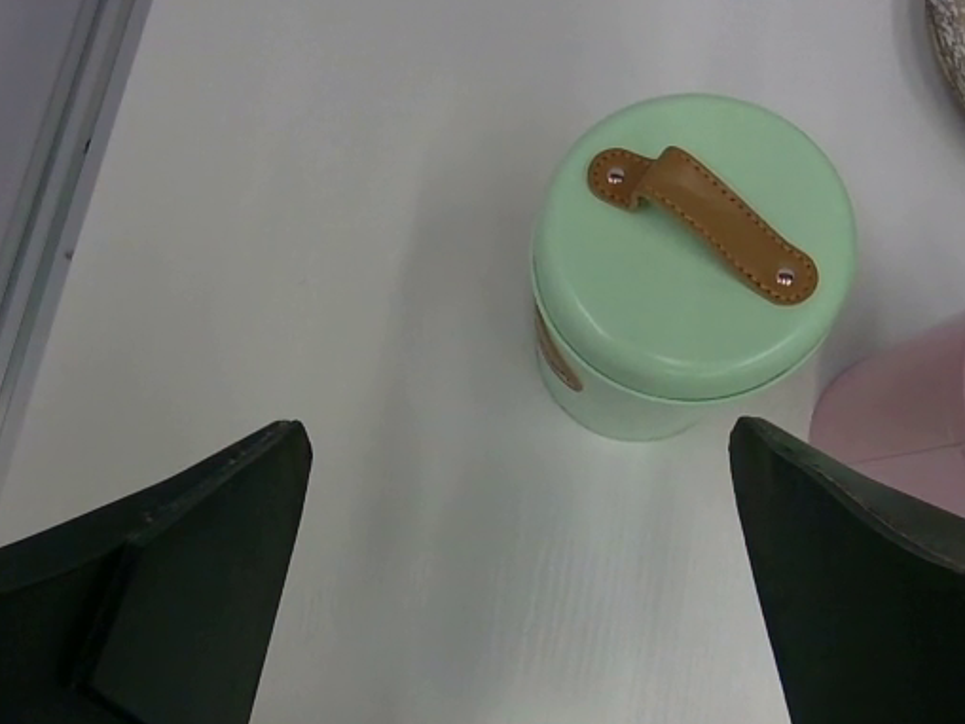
[INFO] the green lid at (643, 300) depth: 23.6 cm.
[INFO] left/right shift for the green lid at (643, 300): Right by 4.0 cm.
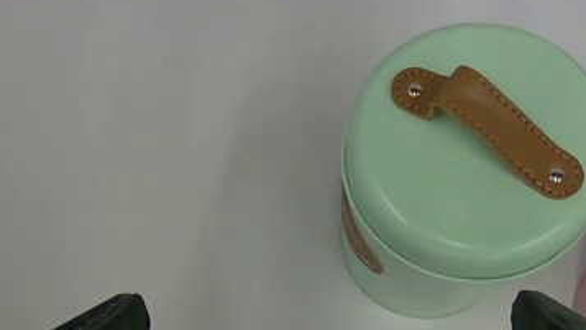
[INFO] the green lid at (430, 186) depth: 24.4 cm.
[INFO] left/right shift for the green lid at (430, 186): Right by 3.9 cm.
